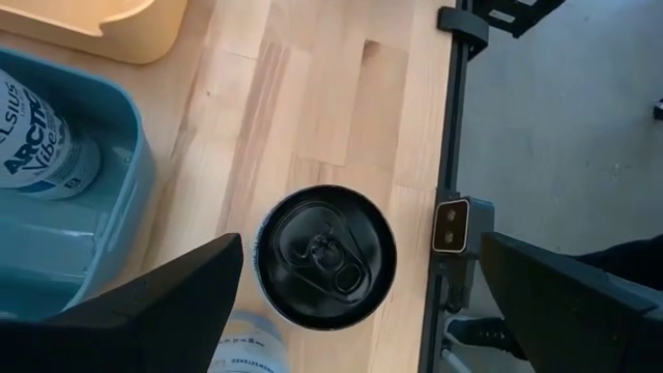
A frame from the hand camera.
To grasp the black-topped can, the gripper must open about 5 cm.
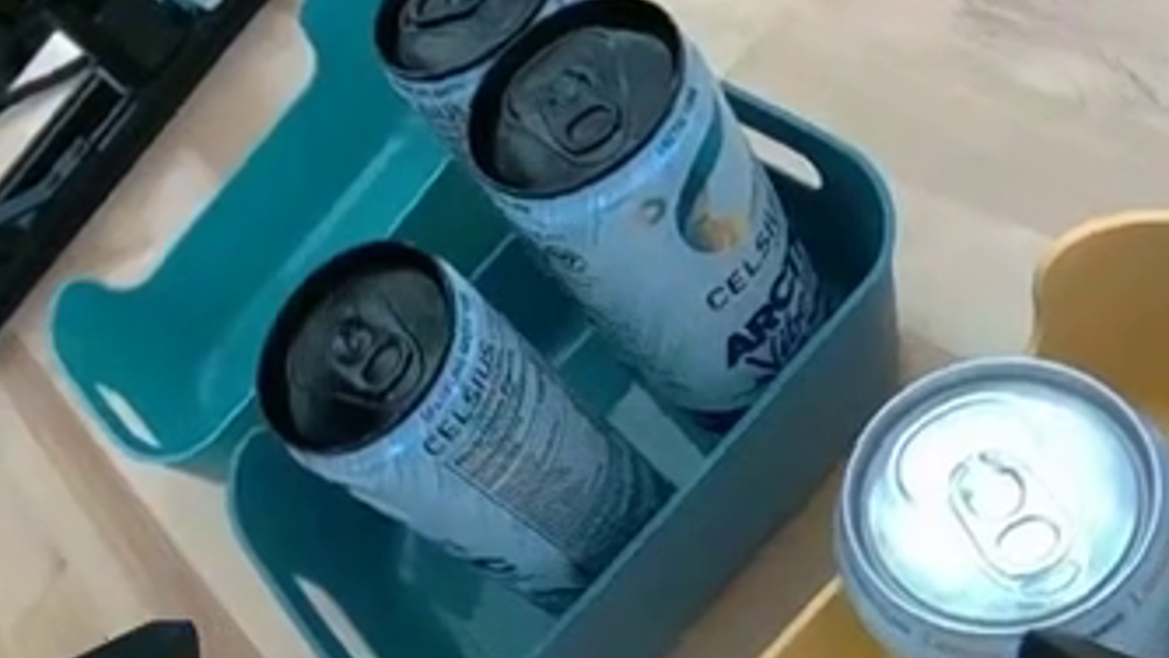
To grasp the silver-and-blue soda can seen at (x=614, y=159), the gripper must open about 5 cm.
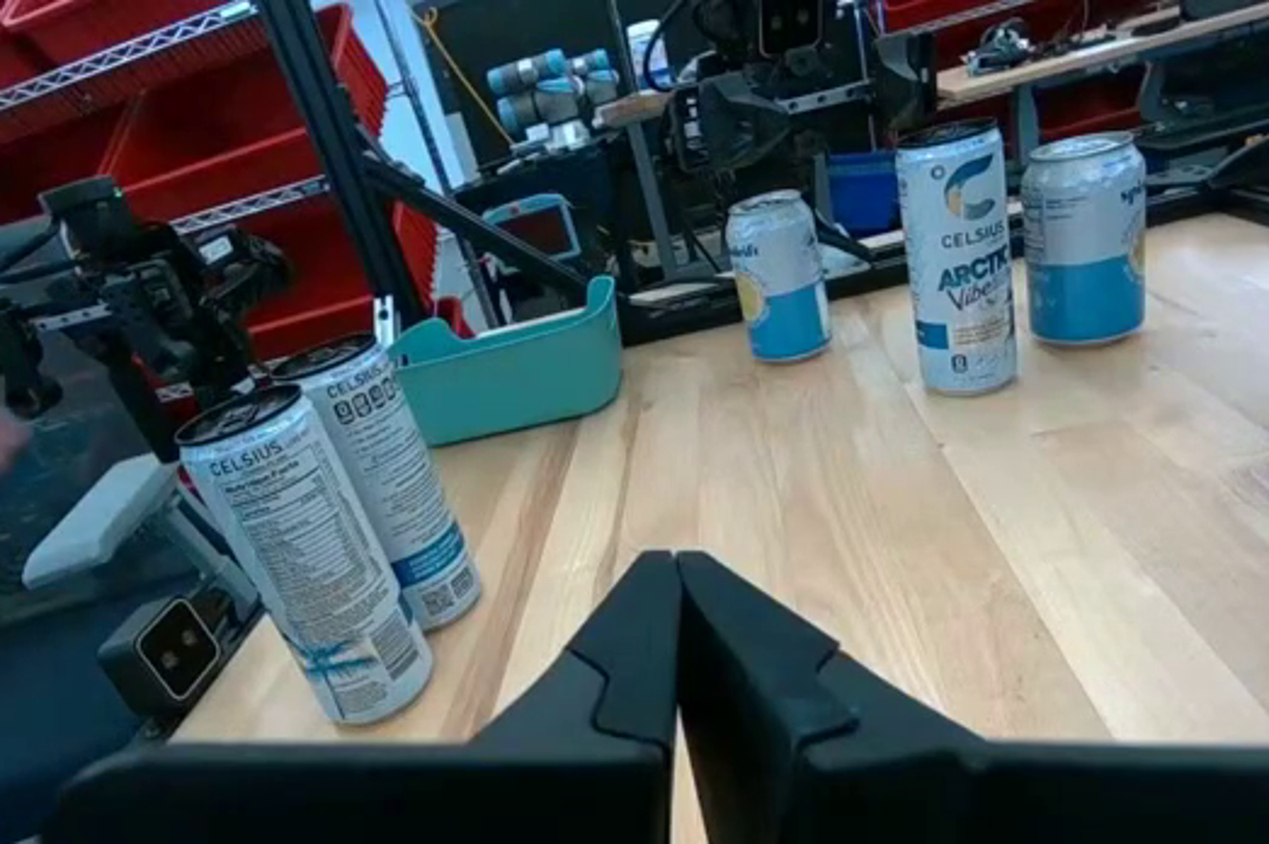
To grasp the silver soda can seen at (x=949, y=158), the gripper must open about 6 cm.
